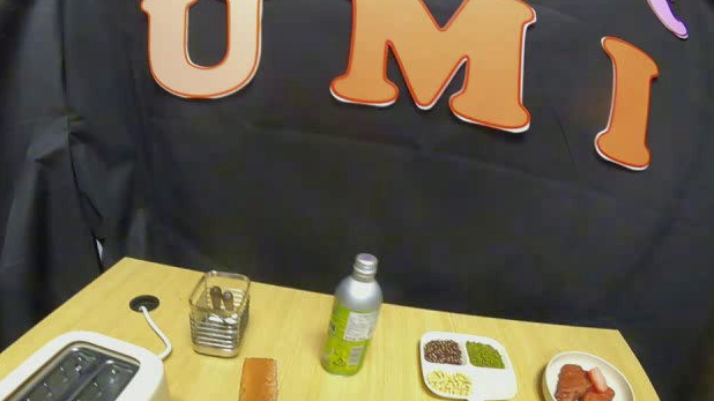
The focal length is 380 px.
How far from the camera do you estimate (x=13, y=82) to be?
0.547 meters

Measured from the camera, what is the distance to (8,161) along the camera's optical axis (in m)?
0.580

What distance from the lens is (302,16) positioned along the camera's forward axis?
25.01 inches

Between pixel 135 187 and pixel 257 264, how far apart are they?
43.1 cm

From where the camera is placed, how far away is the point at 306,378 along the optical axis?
45.5 centimetres

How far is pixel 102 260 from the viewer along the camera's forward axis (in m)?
0.896

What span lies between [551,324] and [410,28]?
28.90 inches

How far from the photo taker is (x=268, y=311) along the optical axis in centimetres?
60.6

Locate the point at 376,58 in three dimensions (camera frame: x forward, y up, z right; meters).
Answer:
(0.640, 0.292, 0.049)

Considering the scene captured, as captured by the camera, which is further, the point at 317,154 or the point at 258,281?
the point at 258,281

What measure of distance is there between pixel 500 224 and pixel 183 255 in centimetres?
77.2

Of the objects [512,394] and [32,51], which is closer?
[512,394]

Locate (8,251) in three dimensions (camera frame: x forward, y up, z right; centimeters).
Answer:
(59.8, -10.1, -79.6)

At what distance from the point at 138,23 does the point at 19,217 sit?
2.001 ft

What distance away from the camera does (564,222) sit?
0.676 m

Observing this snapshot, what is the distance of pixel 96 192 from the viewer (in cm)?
82.9

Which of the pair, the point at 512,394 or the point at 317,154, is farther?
the point at 317,154

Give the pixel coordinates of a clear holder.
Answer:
(218,312)
